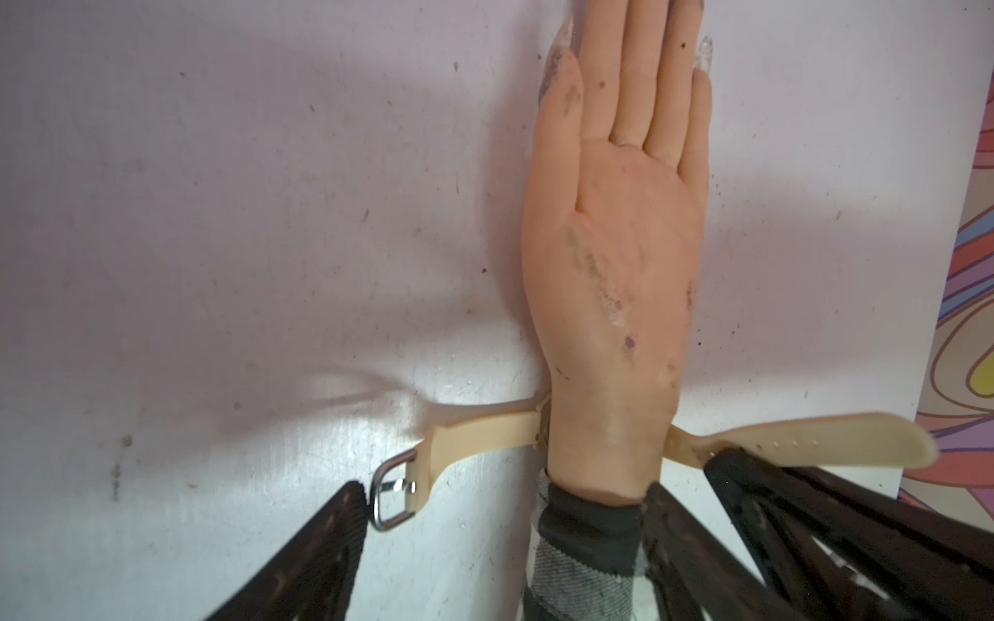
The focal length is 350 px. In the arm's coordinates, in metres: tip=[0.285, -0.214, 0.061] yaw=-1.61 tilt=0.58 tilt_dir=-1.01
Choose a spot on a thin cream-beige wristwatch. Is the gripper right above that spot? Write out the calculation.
Thin cream-beige wristwatch: pixel (483, 433)
Spot straight below the gripper: (440, 428)
Error right in the picture ≈ 0.019 m
Error up in the picture ≈ -0.007 m
Picture right, in the arm's axes = (cos(yaw), sin(yaw)) = (cos(-1.61), sin(-1.61)) = (-0.039, -0.999)
Picture up, in the arm's axes = (-sin(yaw), cos(yaw)) = (0.999, -0.039)
Move = error right · picture right + error up · picture up = 0.019 · (-0.039, -0.999) + (-0.007) · (0.999, -0.039) = (-0.008, -0.019) m
New position = tip + move = (0.285, -0.214) + (-0.008, -0.019) = (0.277, -0.233) m
Length of the move = √((-0.008)² + (-0.019)²) = 0.021 m
Lined up (within 0.02 m)? 0.021 ≥ 0.02, so no
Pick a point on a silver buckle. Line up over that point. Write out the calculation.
Silver buckle: pixel (395, 497)
Spot straight below the gripper: (440, 428)
Error right in the picture ≈ -0.017 m
Error up in the picture ≈ -0.023 m
Picture right, in the arm's axes = (cos(yaw), sin(yaw)) = (cos(-1.61), sin(-1.61)) = (-0.039, -0.999)
Picture up, in the arm's axes = (-sin(yaw), cos(yaw)) = (0.999, -0.039)
Move = error right · picture right + error up · picture up = -0.017 · (-0.039, -0.999) + (-0.023) · (0.999, -0.039) = (-0.022, 0.018) m
New position = tip + move = (0.285, -0.214) + (-0.022, 0.018) = (0.263, -0.196) m
Length of the move = √((-0.022)² + 0.018²) = 0.028 m
Lined up before moving (within 0.02 m)? 0.028 ≥ 0.02, so no
